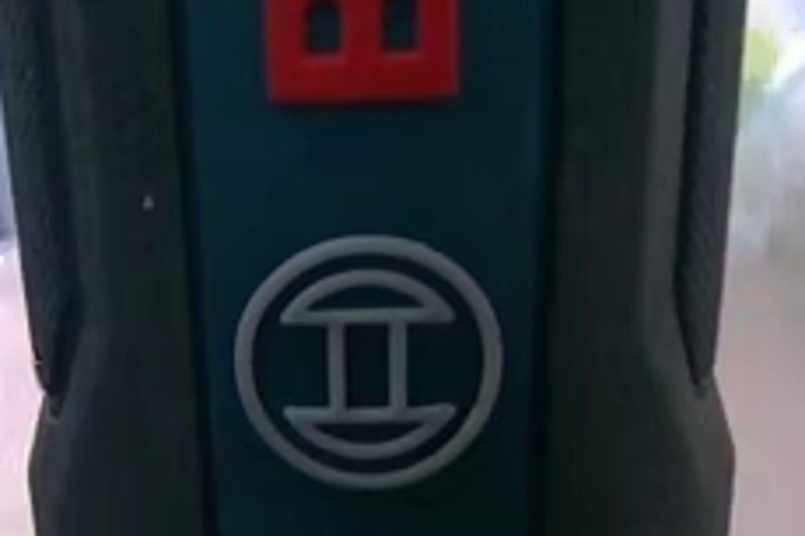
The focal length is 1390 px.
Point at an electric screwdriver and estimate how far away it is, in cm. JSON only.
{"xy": [372, 1], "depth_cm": 5.8}
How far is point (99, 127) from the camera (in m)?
0.061
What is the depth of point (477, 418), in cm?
6.1
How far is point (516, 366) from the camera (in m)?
0.061
